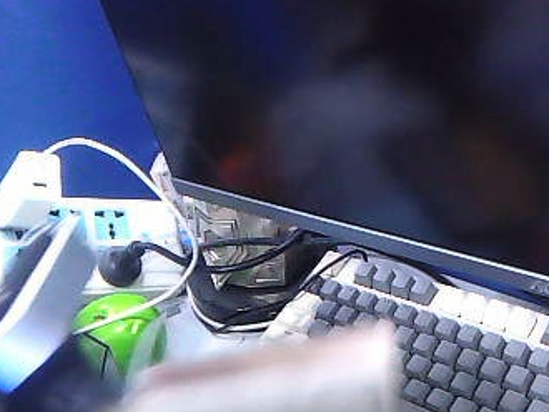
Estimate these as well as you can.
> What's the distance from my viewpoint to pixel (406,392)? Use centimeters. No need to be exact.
54cm.
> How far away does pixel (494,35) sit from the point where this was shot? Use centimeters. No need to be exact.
32cm.
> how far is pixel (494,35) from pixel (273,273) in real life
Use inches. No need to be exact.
15in.
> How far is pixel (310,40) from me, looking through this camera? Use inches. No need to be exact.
16in.
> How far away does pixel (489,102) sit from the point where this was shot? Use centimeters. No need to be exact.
35cm.
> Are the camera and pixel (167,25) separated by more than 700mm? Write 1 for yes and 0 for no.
0
